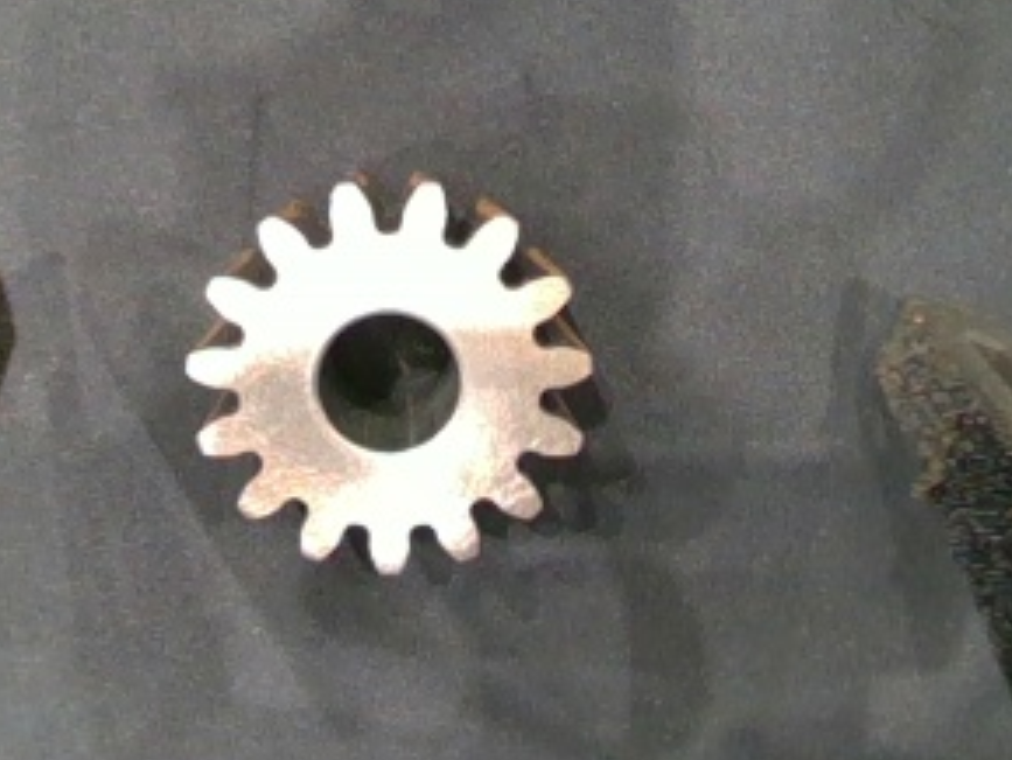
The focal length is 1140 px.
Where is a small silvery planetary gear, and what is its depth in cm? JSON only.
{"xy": [390, 355], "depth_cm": 13.9}
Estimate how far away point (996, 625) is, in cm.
10.3
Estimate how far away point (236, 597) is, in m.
0.151
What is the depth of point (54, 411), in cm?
14.6
